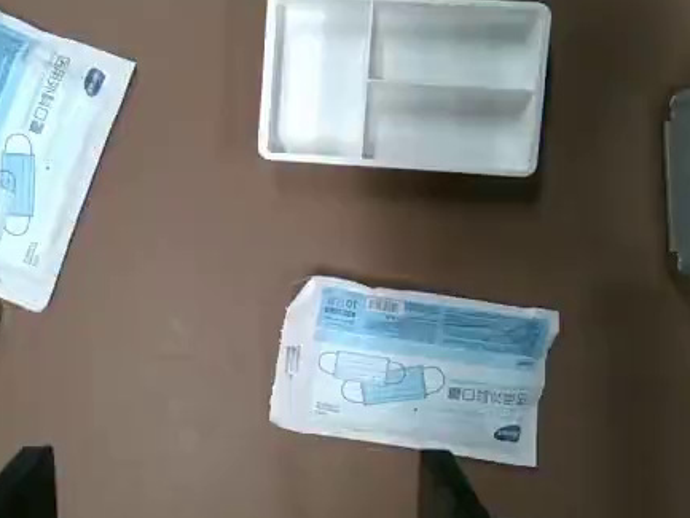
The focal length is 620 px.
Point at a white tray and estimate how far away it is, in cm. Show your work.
Pixel: (378, 80)
Edges: (264, 71), (542, 90)
Size in the image = √((542 - 264)² + (90 - 71)²) = 279 px
Actual size ≈ 23.4 cm
Depth = focal length × actual size / size in the image = 620 × 23.4 / 279 = 52.0 cm
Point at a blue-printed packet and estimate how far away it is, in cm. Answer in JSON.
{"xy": [39, 96], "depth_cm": 55.3}
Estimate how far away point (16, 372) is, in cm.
58.1
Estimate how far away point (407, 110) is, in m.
0.549
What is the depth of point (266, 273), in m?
0.564
